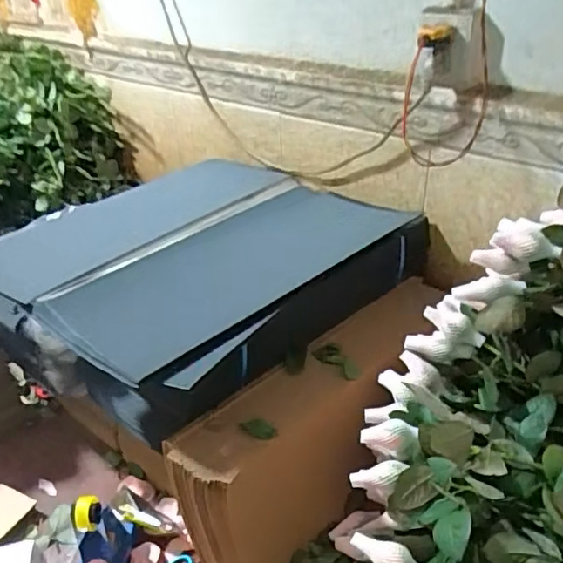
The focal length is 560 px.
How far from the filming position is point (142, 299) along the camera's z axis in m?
0.92

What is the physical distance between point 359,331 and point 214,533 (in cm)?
35.8

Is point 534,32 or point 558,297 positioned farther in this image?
point 534,32

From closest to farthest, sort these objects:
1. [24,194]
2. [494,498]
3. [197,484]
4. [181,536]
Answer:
[494,498] < [197,484] < [181,536] < [24,194]

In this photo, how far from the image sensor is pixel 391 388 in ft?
2.40

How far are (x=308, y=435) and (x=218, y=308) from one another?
1.070 feet

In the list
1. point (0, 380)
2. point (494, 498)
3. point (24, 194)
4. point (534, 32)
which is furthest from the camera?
point (24, 194)

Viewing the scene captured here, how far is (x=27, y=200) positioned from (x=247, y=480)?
1116mm

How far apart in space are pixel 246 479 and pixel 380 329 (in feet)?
0.96

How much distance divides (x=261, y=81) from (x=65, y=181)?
625 mm

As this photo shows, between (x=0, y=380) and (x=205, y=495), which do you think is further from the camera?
(x=0, y=380)

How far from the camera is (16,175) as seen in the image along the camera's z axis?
1535 millimetres

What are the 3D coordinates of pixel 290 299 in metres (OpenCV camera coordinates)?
(0.012, 0.032, 0.757)

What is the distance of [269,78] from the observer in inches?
45.49

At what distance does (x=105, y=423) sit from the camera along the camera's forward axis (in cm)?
93.0

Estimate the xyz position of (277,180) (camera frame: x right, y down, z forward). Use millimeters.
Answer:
(-7, -178, 1167)

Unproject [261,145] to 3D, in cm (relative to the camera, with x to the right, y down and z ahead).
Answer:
(-4.2, -26.0, 124.8)

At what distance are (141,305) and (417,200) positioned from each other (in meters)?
0.50

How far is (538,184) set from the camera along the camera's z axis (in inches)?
34.03

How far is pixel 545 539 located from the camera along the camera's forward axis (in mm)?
521

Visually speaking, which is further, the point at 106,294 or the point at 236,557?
the point at 106,294

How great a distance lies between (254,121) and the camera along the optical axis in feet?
4.06

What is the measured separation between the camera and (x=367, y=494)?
703 mm
